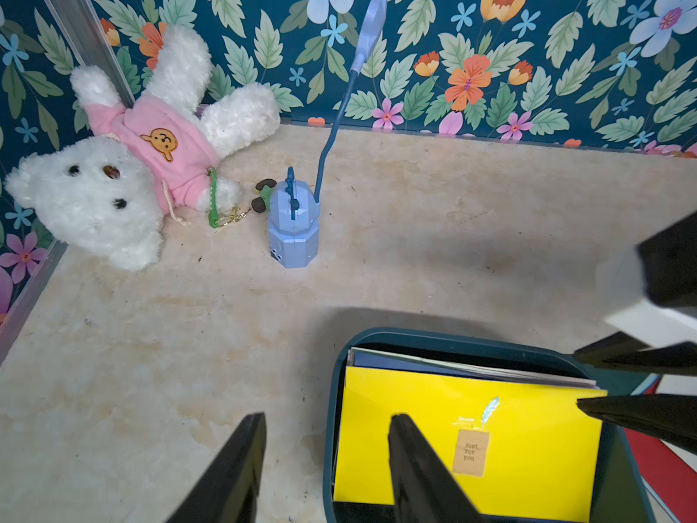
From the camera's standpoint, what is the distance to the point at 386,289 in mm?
372

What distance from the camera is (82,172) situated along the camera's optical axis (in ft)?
0.918

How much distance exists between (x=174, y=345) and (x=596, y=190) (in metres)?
0.683

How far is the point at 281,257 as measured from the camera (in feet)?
1.180

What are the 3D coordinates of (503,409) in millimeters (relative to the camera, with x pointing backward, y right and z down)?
(-238, 122, 110)

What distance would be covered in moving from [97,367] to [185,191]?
0.689 feet

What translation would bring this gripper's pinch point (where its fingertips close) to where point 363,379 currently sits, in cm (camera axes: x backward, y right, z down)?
(-13.2, 1.6, 3.5)

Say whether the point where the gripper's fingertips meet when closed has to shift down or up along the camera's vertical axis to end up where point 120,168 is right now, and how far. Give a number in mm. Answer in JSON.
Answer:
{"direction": "up", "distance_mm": 141}

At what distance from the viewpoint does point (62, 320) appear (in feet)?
1.001

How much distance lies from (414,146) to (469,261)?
0.230 meters

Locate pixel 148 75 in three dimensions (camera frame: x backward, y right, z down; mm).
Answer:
(-477, -339, -295)

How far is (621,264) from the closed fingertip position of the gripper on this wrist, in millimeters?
131

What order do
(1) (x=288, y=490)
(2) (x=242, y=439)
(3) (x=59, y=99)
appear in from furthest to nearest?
(3) (x=59, y=99), (1) (x=288, y=490), (2) (x=242, y=439)

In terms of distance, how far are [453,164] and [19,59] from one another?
0.618 meters

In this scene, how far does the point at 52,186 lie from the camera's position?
0.272 meters

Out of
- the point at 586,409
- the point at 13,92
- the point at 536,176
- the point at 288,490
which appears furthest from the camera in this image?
the point at 536,176

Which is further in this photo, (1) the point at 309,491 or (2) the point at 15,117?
(2) the point at 15,117

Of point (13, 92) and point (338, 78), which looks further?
point (338, 78)

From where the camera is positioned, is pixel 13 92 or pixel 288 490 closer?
pixel 288 490

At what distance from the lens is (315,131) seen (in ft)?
1.722

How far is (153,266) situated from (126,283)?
32 mm

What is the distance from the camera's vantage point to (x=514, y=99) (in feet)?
1.748

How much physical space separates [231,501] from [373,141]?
1.748ft

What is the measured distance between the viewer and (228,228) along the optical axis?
0.393m

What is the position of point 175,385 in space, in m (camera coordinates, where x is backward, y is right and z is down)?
(-0.287, -0.176, 0.118)

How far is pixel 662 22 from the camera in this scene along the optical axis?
45.3 cm

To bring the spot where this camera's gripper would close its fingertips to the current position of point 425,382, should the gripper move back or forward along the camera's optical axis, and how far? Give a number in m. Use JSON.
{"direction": "forward", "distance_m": 0.137}
